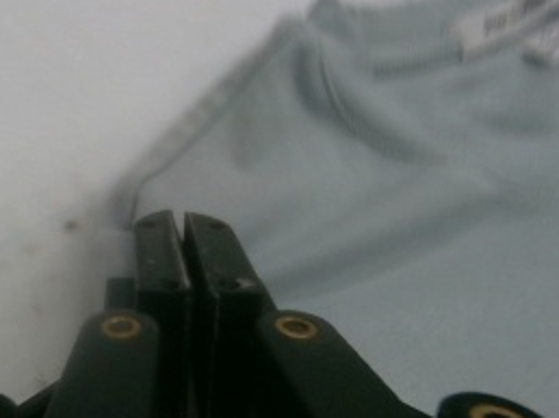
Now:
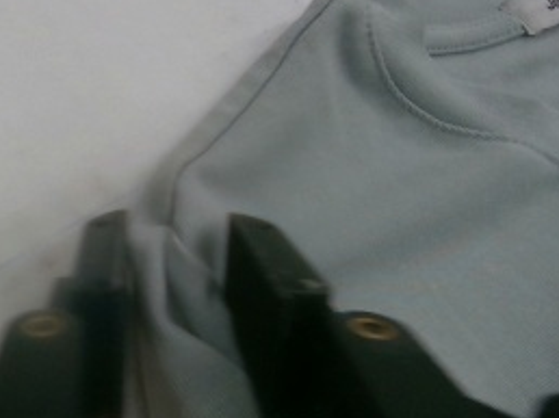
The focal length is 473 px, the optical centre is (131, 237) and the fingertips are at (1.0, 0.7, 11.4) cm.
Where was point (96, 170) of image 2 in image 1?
[75, 170]
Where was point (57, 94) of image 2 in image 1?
[44, 103]
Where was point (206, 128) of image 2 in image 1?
[168, 146]
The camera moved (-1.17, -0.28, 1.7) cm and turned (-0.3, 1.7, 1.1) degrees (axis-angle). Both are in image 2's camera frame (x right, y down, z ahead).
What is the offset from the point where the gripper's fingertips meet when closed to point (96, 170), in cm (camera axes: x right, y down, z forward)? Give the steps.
Match in image 1: (75, 170)
Lens distortion: small
Corrected for the turn = (75, 170) rotated by (0.3, -1.7, -1.1) degrees = (59, 168)
Parallax in x = 59 − 96 = -37 px
Pixels from centre = 59 − 131 = -72 px
Depth = (focal length × move right − pixels from centre × move ahead) ÷ parallax = (473 × (-1.17) − (-72) × 1.7) ÷ (-37) = (-553.41 − (-122.4)) ÷ (-37) = -431.01 ÷ (-37) = 11.6 cm
Right of the camera = (x − centre x) × depth ÷ focal length = (96 − 131) × 11.6 ÷ 473 = -0.9 cm
Down from the camera = (y − centre y) × depth ÷ focal length = (170 − 237) × 11.6 ÷ 473 = -1.6 cm
Offset = (right, down, depth) − fingertips = (-0.9, -1.6, 11.6) − (1.0, 0.7, 11.4) = (-1.9, -2.3, 0.2) cm
Would the fingertips close on that exact spot? no
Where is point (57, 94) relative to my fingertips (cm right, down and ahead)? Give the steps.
Match in image 1: (44, 103)
Lens distortion: small
Corrected for the turn = (44, 103) rotated by (0.3, -1.7, -1.1) degrees = (27, 101)
Parallax in x = 27 − 57 = -30 px
Pixels from centre = 27 − 131 = -104 px
Depth = (focal length × move right − pixels from centre × move ahead) ÷ parallax = (473 × (-1.17) − (-104) × 1.7) ÷ (-30) = (-553.41 − (-176.8)) ÷ (-30) = -376.61 ÷ (-30) = 12.6 cm
Right of the camera = (x − centre x) × depth ÷ focal length = (57 − 131) × 12.6 ÷ 473 = -2.0 cm
Down from the camera = (y − centre y) × depth ÷ focal length = (94 − 237) × 12.6 ÷ 473 = -3.8 cm
Offset = (right, down, depth) − fingertips = (-2.0, -3.8, 12.6) − (1.0, 0.7, 11.4) = (-3.0, -4.5, 1.2) cm
Would the fingertips close on that exact spot? no
